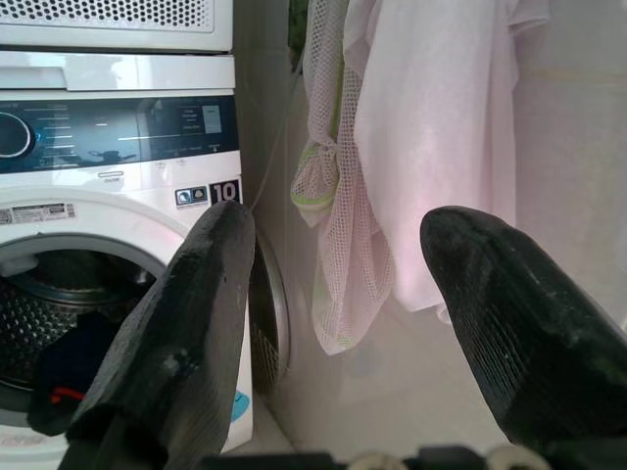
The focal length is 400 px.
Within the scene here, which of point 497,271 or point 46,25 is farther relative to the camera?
point 46,25

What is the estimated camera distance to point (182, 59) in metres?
0.541

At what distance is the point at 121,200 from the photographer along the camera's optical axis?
0.541m

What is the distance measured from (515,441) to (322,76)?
42.5cm

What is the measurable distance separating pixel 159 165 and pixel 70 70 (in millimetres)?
151

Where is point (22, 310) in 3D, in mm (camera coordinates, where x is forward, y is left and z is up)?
(686, 506, -149)

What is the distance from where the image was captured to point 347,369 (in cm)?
64.6

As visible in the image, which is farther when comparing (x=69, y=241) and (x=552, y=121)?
(x=69, y=241)

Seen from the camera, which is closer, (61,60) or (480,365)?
(480,365)

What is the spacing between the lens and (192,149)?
1.871 feet

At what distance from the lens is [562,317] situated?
5.7cm

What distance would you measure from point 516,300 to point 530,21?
0.290 metres

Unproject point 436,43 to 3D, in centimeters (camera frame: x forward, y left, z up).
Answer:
(26.1, -8.3, 12.1)

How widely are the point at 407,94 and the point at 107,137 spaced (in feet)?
1.344

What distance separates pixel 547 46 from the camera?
0.276 m

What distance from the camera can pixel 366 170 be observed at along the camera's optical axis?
32.5 cm

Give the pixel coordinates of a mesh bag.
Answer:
(337, 207)

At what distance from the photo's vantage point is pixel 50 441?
66.9 centimetres
